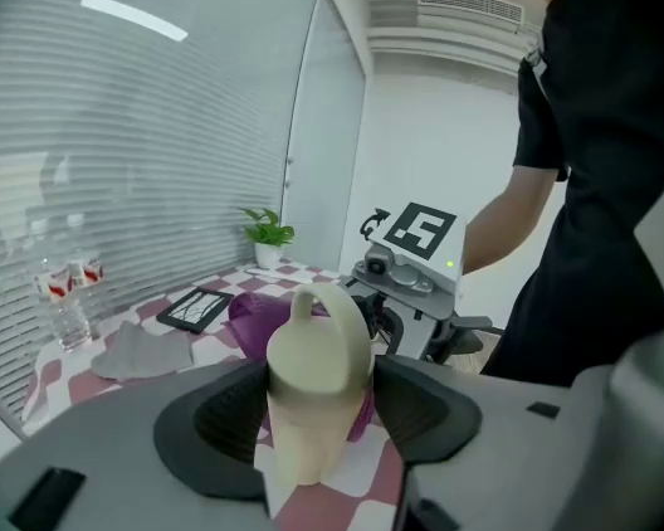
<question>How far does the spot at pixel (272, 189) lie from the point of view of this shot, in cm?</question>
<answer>74.7 cm</answer>
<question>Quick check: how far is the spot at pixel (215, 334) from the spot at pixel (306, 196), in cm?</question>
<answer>86.4 cm</answer>
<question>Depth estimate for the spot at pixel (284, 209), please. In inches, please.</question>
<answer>33.3 in</answer>
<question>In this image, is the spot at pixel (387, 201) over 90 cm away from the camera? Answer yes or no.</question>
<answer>yes</answer>
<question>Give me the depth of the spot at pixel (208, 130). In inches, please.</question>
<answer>16.1 in</answer>
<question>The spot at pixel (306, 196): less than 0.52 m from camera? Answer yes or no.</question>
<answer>no</answer>
